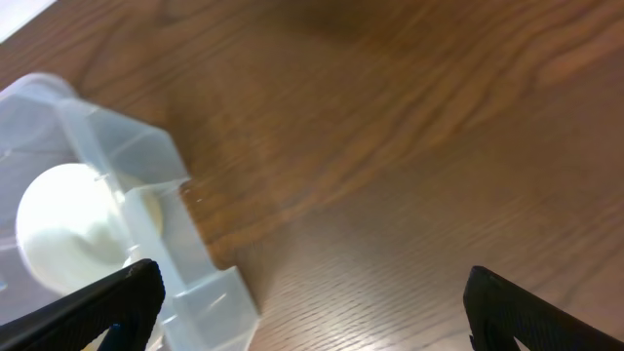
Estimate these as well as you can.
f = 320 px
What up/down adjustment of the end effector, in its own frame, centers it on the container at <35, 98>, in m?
up: 0.03 m
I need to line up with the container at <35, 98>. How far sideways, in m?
left: 0.19 m
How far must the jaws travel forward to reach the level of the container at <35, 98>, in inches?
6 in
